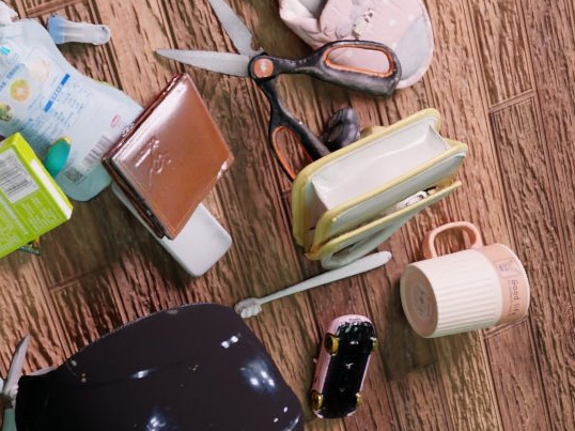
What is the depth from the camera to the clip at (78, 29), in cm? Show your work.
Opposite edges: (46, 27), (109, 40)
Actual span parallel to the image plane ≈ 5.7 cm
Span in pixels = sqrt((109 - 46)^2 + (40 - 27)^2) = 64 px
Focal length ≈ 980 px
Distance from the camera = focal length * actual span / span in pixels = 980 * 5.7 / 64 = 87.3 cm
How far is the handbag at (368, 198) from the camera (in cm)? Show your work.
Opposite edges: (305, 252), (466, 144)
Actual span parallel to the image plane ≈ 18.7 cm
Span in pixels = sqrt((466 - 305)^2 + (252 - 144)^2) = 194 px
Distance from the camera = focal length * actual span / span in pixels = 980 * 18.7 / 194 = 94.5 cm
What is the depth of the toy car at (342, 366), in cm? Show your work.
Opposite edges: (355, 314), (329, 418)
Actual span parallel to the image plane ≈ 11.2 cm
Span in pixels = sqrt((355 - 329)^2 + (418 - 314)^2) = 107 px
Distance from the camera = focal length * actual span / span in pixels = 980 * 11.2 / 107 = 102.6 cm
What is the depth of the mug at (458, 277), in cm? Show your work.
Opposite edges: (400, 281), (528, 281)
Actual span parallel to the image plane ≈ 13.5 cm
Span in pixels = 528 - 400 = 128 px
Distance from the camera = focal length * actual span / span in pixels = 980 * 13.5 / 128 = 103.4 cm
